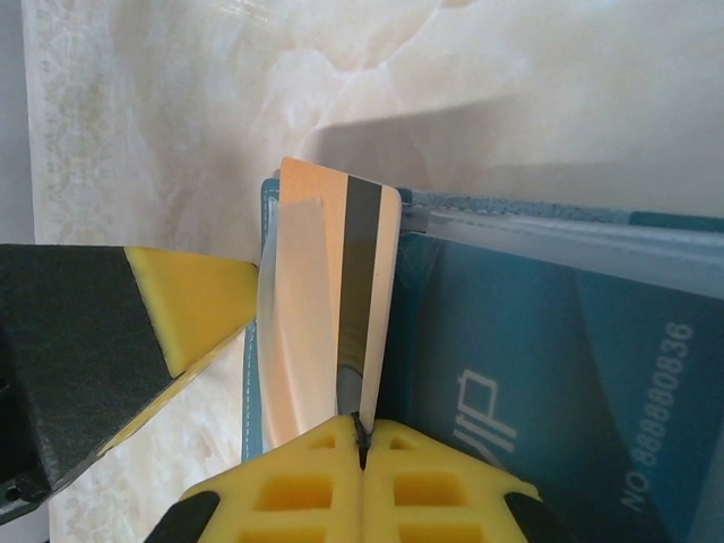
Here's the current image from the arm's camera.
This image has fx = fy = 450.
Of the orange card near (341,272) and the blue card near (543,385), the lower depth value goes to the blue card.
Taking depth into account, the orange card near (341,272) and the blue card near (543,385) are 4.5 cm apart.
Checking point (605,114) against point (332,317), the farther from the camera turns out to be point (332,317).
